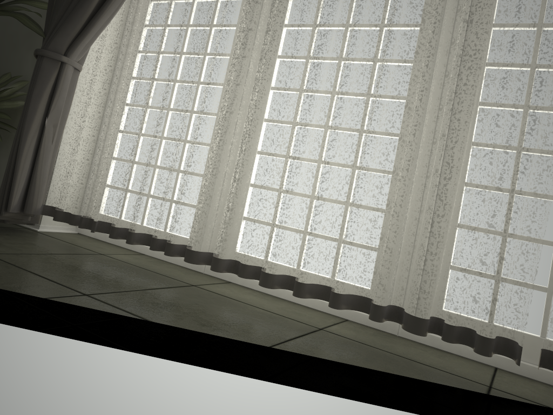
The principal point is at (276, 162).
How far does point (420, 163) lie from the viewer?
68.8 inches

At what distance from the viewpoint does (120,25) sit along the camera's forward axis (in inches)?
101

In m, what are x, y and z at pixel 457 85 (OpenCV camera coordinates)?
(0.63, -0.27, 1.66)

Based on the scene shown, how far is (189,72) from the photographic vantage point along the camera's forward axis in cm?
236

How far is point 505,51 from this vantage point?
1.63m

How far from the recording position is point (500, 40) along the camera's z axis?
1.70 metres

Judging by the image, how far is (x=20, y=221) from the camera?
2471mm

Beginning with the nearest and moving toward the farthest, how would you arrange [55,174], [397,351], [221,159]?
[397,351]
[221,159]
[55,174]

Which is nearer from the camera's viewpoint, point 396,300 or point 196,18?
point 396,300

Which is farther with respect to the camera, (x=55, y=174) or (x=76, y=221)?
(x=55, y=174)

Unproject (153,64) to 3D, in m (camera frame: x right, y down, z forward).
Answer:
(-0.64, -0.51, 2.48)

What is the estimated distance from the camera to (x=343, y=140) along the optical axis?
1.87 m

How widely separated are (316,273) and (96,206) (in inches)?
49.5

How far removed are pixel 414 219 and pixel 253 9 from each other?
1155 millimetres

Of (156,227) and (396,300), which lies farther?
(156,227)

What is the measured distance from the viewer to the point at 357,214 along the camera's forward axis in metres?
1.75

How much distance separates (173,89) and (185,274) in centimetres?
90

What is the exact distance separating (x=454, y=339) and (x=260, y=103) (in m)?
1.15

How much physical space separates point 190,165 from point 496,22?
1360mm

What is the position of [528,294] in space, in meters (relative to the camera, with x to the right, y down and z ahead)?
(0.79, 0.41, 1.49)

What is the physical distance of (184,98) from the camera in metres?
2.35

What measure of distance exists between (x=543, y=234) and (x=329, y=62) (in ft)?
3.31

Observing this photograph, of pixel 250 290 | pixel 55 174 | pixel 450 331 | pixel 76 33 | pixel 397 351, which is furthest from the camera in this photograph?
pixel 55 174
